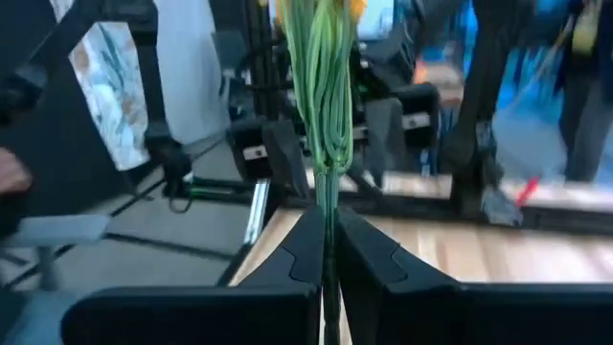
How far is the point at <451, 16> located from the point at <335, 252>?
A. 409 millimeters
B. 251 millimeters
A
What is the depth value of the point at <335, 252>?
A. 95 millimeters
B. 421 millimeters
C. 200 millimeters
A
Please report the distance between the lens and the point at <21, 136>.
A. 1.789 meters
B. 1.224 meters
A
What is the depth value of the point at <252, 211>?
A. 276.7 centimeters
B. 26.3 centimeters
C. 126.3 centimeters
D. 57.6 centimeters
D
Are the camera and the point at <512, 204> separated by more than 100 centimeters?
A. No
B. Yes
A
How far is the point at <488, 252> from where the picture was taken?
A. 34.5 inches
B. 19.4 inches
B
